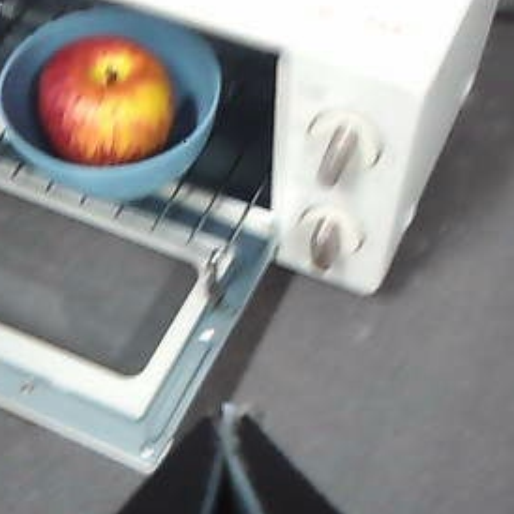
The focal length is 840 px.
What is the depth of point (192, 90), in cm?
47.8
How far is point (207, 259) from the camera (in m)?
0.51
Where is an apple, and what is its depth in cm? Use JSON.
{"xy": [105, 102], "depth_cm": 43.5}
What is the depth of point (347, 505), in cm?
47.3
